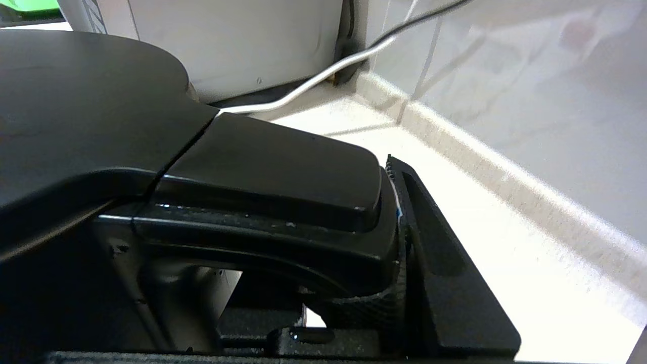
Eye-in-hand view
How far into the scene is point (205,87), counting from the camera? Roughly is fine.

44 centimeters

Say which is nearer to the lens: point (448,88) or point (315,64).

Point (448,88)

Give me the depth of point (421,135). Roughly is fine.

53 centimeters

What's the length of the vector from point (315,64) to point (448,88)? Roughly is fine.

23 centimeters

